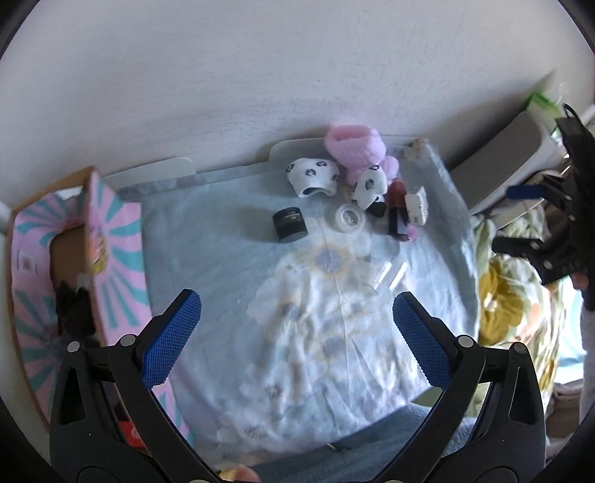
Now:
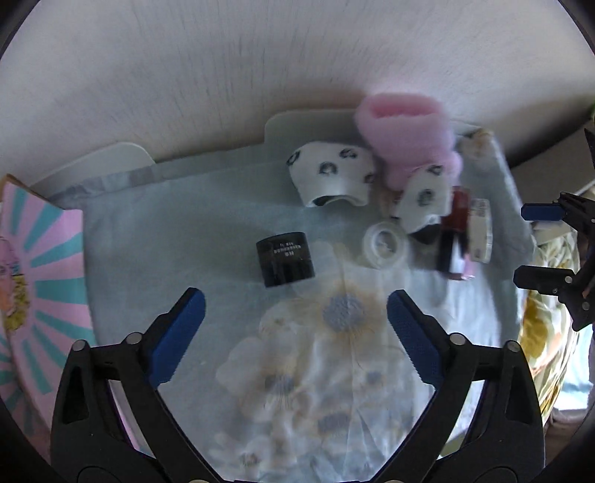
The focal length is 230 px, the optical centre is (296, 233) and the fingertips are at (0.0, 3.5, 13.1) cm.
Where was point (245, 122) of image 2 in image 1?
[259, 148]
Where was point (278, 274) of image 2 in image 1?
[287, 233]
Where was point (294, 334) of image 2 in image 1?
[299, 274]
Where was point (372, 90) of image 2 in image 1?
[334, 124]
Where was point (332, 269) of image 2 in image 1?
[318, 233]
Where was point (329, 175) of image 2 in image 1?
[311, 176]
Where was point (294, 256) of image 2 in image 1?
[297, 219]
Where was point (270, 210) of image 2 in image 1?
[277, 200]
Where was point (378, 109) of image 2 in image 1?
[337, 136]
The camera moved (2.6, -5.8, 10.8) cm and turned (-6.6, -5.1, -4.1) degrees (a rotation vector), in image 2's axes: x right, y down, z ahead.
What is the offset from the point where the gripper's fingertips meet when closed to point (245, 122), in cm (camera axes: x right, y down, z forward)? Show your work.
Match in image 1: (259, 148)
Lens distortion: large, but it has little effect on this depth
With the camera's turn undone = (259, 148) rotated by (6.6, 5.1, 4.1) degrees = (286, 116)
Shift in x = 286 - 245 = 41 px
Pixels from centre = 286 - 296 = -10 px
Depth = (focal length * move right - pixels from centre * move ahead) / shift = (230 * 2.6 - (-10) * 10.8) / 41 = (598 - (-108)) / 41 = 706 / 41 = 17.2 cm
Right of the camera: about -4.2 cm
Down from the camera: about -9.3 cm
From the fingertips = (right, down, depth) - fingertips = (-4.2, -9.3, 17.2) - (0.0, 3.5, 13.1) = (-4.2, -12.8, 4.1) cm
Would closing now pinch that exact spot? no
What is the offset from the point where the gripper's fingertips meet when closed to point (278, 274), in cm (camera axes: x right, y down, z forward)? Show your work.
Match in image 1: (287, 233)
Lens distortion: small
With the camera's turn undone = (287, 233) rotated by (6.6, 5.1, 4.1) degrees = (308, 206)
Shift in y = 206 - 274 = -68 px
Pixels from centre = 206 - 233 = -27 px
Depth = (focal length * move down - pixels from centre * move ahead) / shift = (230 * (-5.8) - (-27) * 10.8) / (-68) = (-1334 - (-291.6)) / (-68) = -1042.4 / (-68) = 15.3 cm
Right of the camera = (x - centre x) * depth / focal length = (278 - 296) * 15.3 / 230 = -1.2 cm
Down from the camera = (y - centre y) * depth / focal length = (274 - 233) * 15.3 / 230 = 2.7 cm
From the fingertips = (right, down, depth) - fingertips = (-1.2, 2.7, 15.3) - (0.0, 3.5, 13.1) = (-1.2, -0.8, 2.2) cm
Would closing now pinch that exact spot? no
